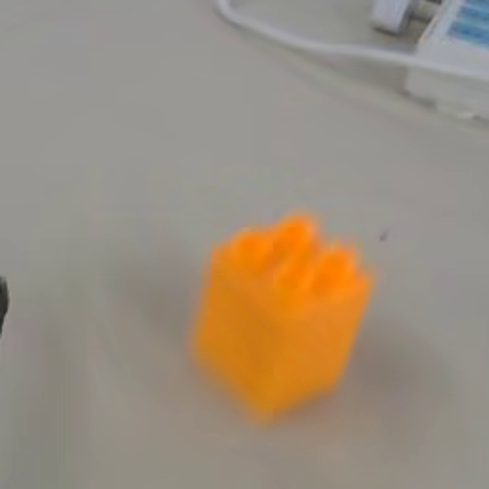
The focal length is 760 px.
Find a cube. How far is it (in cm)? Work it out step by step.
Location: (281, 312)
Opposite edges: (244, 407), (309, 218)
Span in the image = sqrt((309 - 244)**2 + (407 - 218)**2) = 200 px
Actual span ~ 5.8 cm
Depth = focal length * actual span / span in the image = 760 * 5.8 / 200 = 22.0 cm
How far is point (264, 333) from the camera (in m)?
0.207
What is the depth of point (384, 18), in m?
0.518
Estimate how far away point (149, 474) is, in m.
0.187
